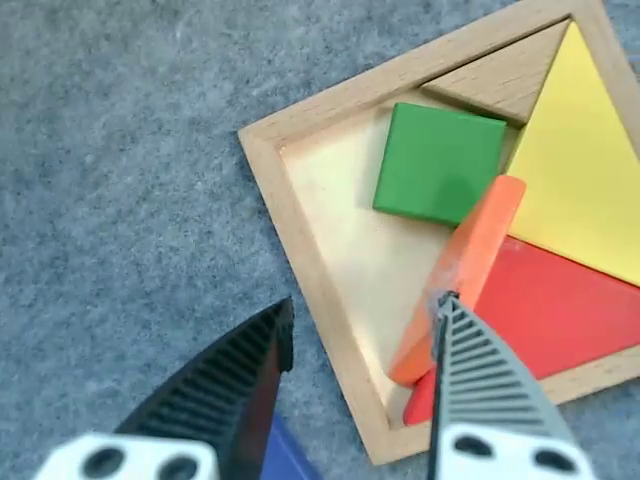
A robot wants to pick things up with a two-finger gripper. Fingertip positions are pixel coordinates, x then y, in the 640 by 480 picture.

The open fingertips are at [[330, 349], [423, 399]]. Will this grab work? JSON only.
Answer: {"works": false, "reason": "misses"}

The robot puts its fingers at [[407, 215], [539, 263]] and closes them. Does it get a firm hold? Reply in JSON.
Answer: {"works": true}

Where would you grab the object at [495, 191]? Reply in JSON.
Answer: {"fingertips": [[427, 207], [527, 252]]}

